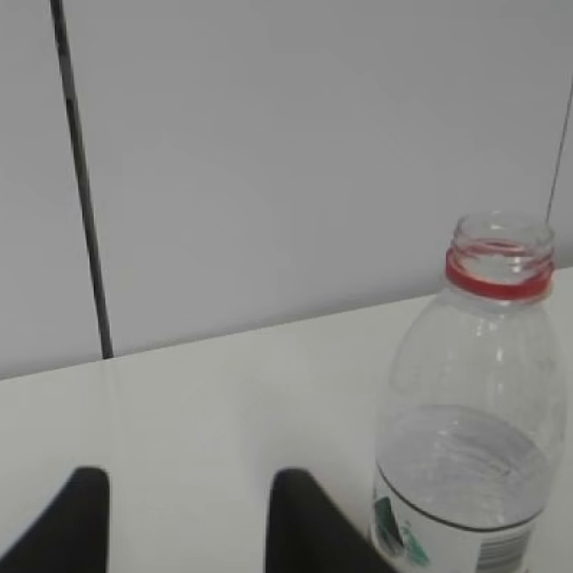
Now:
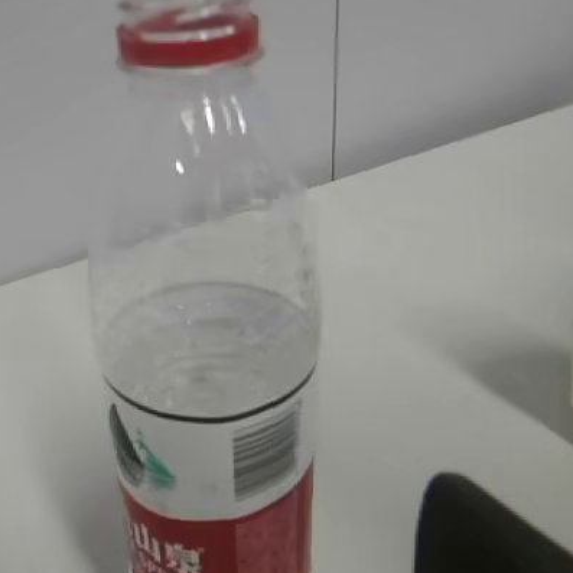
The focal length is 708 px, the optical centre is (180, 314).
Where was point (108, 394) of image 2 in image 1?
[384, 489]
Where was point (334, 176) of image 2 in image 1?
hidden
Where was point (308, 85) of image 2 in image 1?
[533, 183]
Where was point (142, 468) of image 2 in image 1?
[402, 546]
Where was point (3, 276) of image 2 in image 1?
[233, 325]
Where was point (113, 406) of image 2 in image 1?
[386, 498]
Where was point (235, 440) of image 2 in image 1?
[483, 545]
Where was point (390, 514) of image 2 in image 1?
out of view
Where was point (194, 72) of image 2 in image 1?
[501, 301]
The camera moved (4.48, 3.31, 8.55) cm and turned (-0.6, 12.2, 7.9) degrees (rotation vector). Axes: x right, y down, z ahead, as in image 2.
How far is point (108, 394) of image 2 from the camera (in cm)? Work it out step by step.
Same point in image 1: (384, 489)
Lens distortion: small
With the camera's turn undone = (384, 489) rotated by (0.6, -12.2, -7.9) degrees = (248, 456)
Shift in x = 248 - 108 = 140 px
Pixels from centre = 248 - 180 = 68 px
Depth = (focal length × move right - pixels from centre × move ahead) / shift = (708 × 4.48 - 68 × 8.55) / 140 = (3171.84 - 581.4) / 140 = 2590.44 / 140 = 18.5 cm
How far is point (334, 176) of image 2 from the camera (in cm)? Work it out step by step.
Same point in image 1: hidden, so can't triangulate
Depth ≈ 62.5 cm
